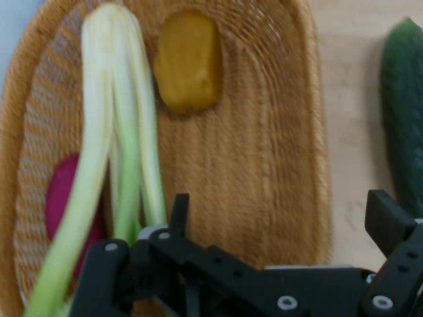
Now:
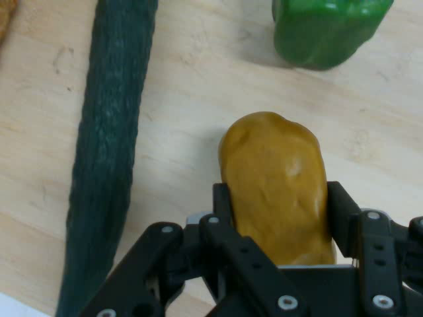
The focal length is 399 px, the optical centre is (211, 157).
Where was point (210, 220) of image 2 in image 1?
on the gripper
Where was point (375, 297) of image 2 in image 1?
on the gripper
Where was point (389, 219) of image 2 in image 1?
out of view
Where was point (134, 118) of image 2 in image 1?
out of view
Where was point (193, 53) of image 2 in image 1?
out of view
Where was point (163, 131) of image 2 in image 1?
out of view
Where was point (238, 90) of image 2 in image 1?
out of view
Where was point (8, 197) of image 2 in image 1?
out of view
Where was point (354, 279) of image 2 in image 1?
on the gripper
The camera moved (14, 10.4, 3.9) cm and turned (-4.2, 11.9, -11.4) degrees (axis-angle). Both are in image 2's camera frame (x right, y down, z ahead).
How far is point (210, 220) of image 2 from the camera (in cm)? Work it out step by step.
Match in image 1: it moves with the camera, so can't triangulate
Depth by eye ≈ 14.5 cm
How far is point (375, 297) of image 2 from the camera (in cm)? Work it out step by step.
Match in image 1: it moves with the camera, so can't triangulate
Depth by eye ≈ 9.4 cm
